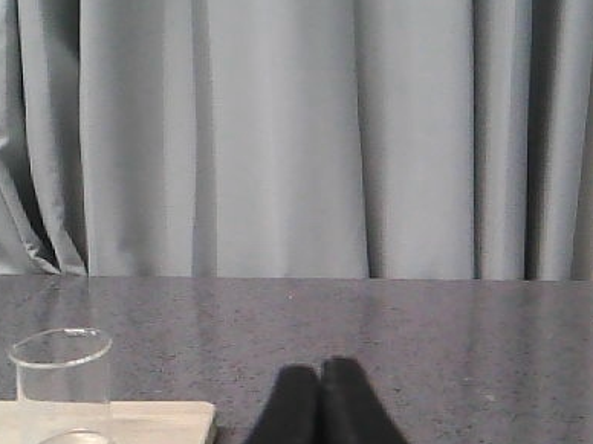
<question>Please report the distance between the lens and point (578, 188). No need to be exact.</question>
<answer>30 in.</answer>
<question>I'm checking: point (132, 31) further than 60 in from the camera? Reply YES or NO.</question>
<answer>NO.</answer>
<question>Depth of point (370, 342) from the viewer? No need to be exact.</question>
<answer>24 in.</answer>
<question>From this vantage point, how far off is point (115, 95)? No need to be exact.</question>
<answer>30 in.</answer>
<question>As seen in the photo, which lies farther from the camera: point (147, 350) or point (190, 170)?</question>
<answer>Point (190, 170).</answer>
